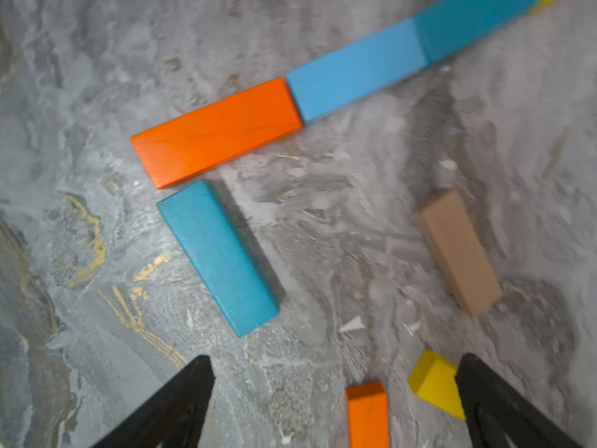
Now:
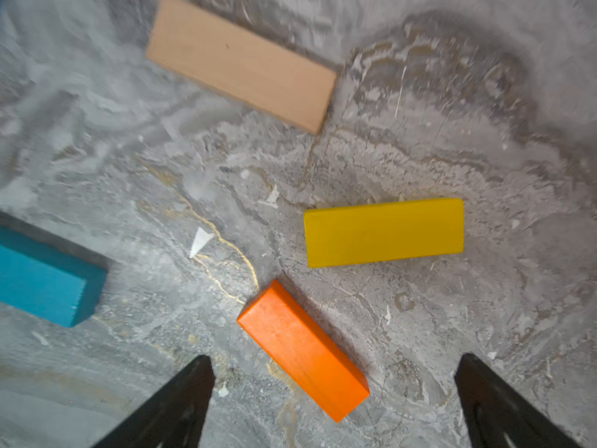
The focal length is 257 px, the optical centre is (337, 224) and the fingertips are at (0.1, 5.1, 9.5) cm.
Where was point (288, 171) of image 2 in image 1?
[433, 318]
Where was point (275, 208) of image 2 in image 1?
[410, 335]
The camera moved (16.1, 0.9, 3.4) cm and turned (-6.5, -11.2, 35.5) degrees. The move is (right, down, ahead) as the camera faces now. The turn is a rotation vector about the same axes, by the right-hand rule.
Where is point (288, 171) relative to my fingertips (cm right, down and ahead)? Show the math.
Match in image 1: (433, 318)
Lens distortion: small
Without the rotation = (433, 318) rotated by (6.5, 11.2, -35.5) degrees = (523, 202)
Disparity in x = 523 - 288 = 235 px
Pixels from centre = 523 - 337 = 186 px
Depth = (focal length * move right - pixels from centre * move ahead) / disparity = (257 * 16.1 - 186 * 3.4) / 235 = (4137.7 - 632.4) / 235 = 3505.3 / 235 = 14.9 cm
Right of the camera: about -2.8 cm
Down from the camera: about -2.8 cm
From the fingertips = (right, down, depth) - fingertips = (-2.8, -2.8, 14.9) - (0.1, 5.1, 9.5) = (-2.9, -7.9, 5.4) cm
Is that point where the fingertips would close? no
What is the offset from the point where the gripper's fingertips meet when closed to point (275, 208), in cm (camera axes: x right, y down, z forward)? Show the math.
Match in image 1: (410, 335)
Lens distortion: small
Without the rotation = (410, 335) rotated by (6.5, 11.2, -35.5) degrees = (509, 231)
Disparity in x = 509 - 275 = 234 px
Pixels from centre = 509 - 337 = 172 px
Depth = (focal length * move right - pixels from centre * move ahead) / disparity = (257 * 16.1 - 172 * 3.4) / 234 = (4137.7 - 584.8) / 234 = 3552.9 / 234 = 15.2 cm
Right of the camera = (x - centre x) * depth / focal length = (275 - 337) * 15.2 / 257 = -3.7 cm
Down from the camera = (y - centre y) * depth / focal length = (208 - 224) * 15.2 / 257 = -0.9 cm
From the fingertips = (right, down, depth) - fingertips = (-3.7, -0.9, 15.2) - (0.1, 5.1, 9.5) = (-3.8, -6.0, 5.7) cm
Is that point where the fingertips would close? no
